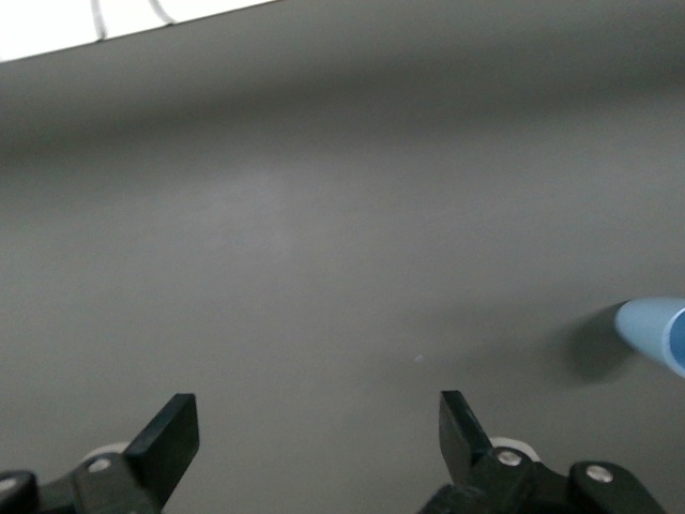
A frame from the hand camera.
(1) For this image, determine the depth of the cup. (in inches) Use a full sentence.
Solution: Measured from the camera, the cup is 18 inches away.
(2) please estimate depth for the surface at x=453, y=178
(in inches) Use a full sentence.
Solution: From the lens, the surface at x=453, y=178 is about 20 inches away.
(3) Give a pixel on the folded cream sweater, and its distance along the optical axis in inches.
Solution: No folded cream sweater in view, so I can't say.
